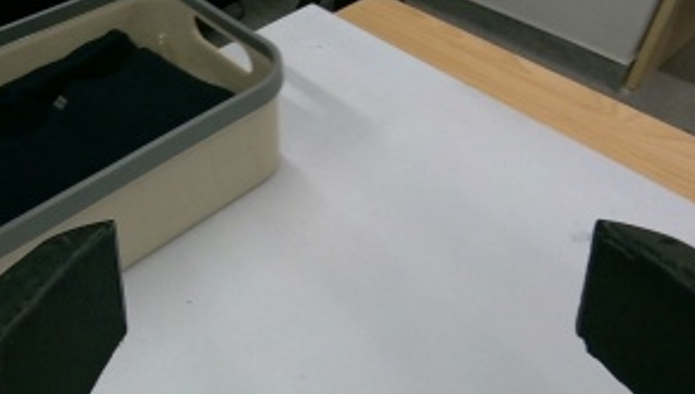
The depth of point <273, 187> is 374 mm.
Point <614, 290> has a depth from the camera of 89 mm.
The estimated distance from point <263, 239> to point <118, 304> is 255 mm.
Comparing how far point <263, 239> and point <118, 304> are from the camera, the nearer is point <118, 304>.
